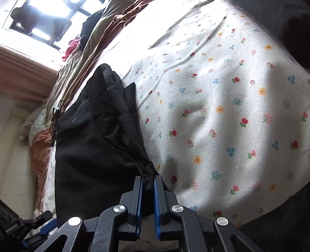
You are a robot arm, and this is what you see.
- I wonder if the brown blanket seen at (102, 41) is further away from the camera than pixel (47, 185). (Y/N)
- Y
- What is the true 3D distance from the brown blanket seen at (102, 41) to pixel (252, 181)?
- 95.5 cm
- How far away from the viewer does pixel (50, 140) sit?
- 88.6 cm
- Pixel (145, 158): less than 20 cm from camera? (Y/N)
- Y
